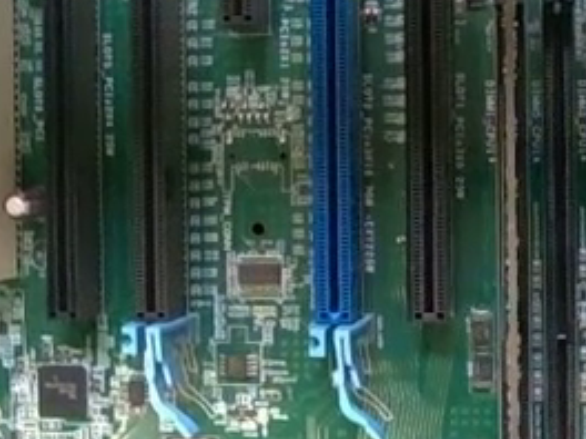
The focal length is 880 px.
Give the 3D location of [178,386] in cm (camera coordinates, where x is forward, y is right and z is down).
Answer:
(20.7, -2.5, 3.8)

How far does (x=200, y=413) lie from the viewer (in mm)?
209

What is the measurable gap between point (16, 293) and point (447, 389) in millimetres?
104

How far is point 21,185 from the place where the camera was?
0.217 metres

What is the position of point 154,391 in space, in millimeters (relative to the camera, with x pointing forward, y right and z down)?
(195, -28, 36)

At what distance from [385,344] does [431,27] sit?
0.234ft

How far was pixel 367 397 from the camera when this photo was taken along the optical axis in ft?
0.653

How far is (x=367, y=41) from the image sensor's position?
19.6cm

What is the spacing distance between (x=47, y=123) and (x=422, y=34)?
0.086 meters

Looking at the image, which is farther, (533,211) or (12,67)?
(12,67)

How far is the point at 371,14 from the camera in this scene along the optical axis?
19.5cm

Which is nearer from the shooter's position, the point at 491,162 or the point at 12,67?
the point at 491,162

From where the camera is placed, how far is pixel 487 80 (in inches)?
7.45

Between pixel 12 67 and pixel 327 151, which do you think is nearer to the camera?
pixel 327 151

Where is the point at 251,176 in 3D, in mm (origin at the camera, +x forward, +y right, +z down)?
(204, -9, -10)

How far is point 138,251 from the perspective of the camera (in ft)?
0.668

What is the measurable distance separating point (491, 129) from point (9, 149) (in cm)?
11.1

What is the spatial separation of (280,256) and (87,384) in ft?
0.181

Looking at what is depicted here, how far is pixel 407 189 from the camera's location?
193 millimetres

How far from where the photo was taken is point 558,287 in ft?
0.607

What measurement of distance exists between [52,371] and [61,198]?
4.2 cm
